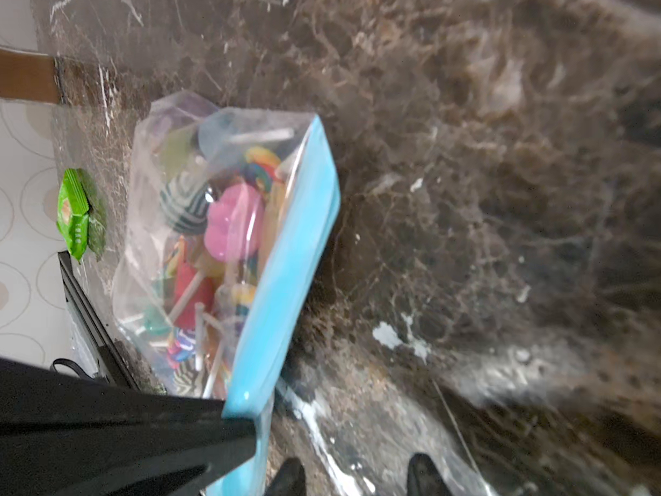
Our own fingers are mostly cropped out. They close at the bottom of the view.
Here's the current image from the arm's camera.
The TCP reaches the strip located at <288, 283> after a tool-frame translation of 18mm left, 42mm up and 21mm forward.
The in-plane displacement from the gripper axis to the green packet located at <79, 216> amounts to 268mm left and 24mm down.
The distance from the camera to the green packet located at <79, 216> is 347mm.
